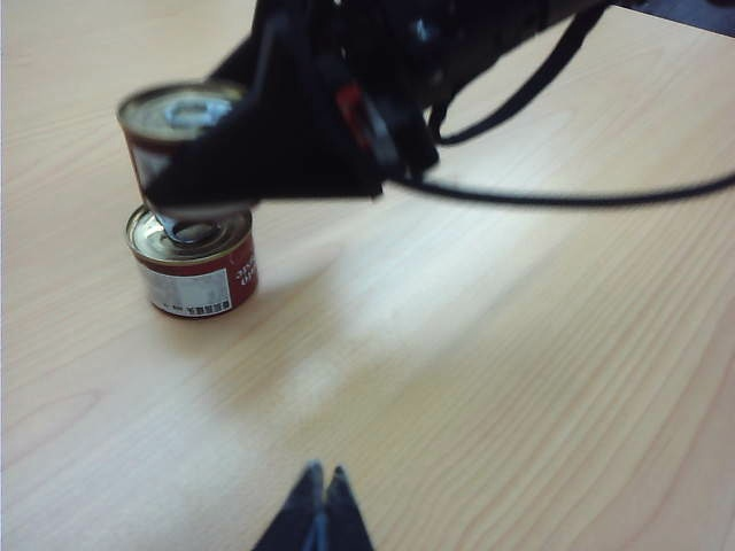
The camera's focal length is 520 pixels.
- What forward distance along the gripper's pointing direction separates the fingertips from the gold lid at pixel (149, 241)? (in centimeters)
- Ignoring sideways offset, the gold lid at pixel (149, 241) is ahead of the fingertips along the tool axis by 14.2 centimeters.
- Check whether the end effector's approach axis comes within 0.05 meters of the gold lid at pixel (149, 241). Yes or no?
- no
